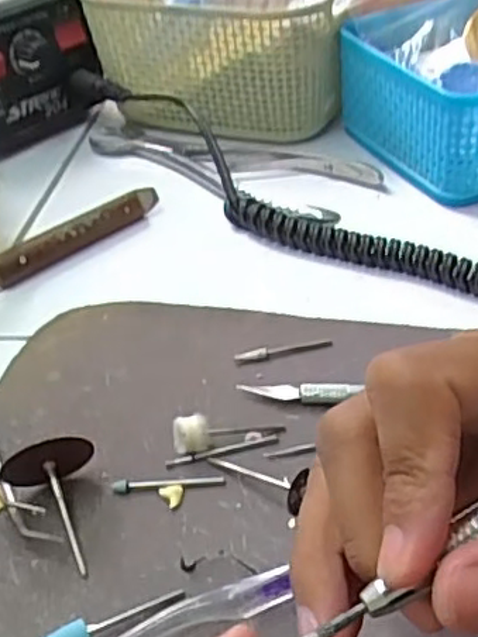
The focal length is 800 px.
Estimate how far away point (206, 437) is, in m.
0.307
